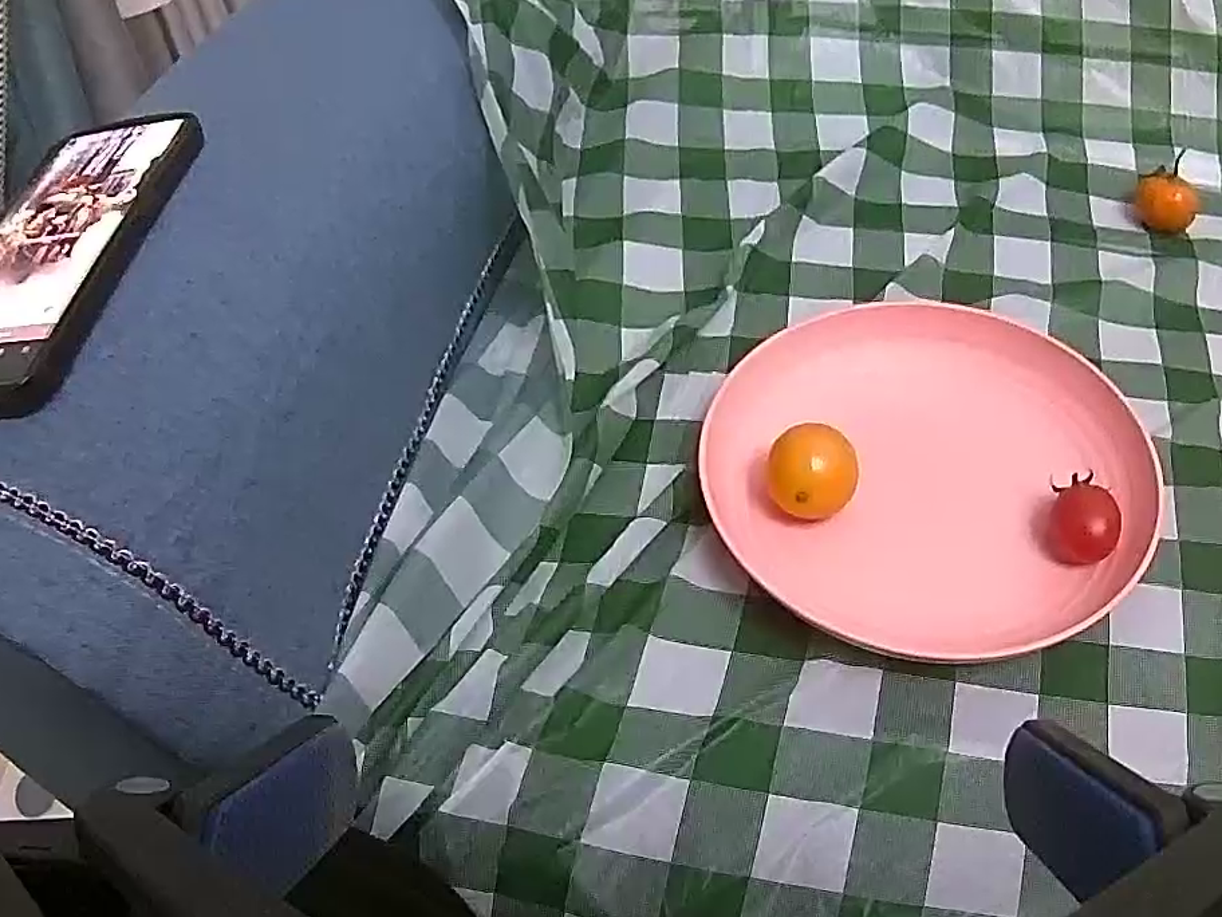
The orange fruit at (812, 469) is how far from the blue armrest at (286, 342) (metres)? 0.207 m
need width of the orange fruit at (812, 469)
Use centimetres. 3.9 cm
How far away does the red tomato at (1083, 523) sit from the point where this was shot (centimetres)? 38.1 cm
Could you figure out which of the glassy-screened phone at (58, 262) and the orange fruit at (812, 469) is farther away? The orange fruit
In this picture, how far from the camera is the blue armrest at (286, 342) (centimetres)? 32.9 cm
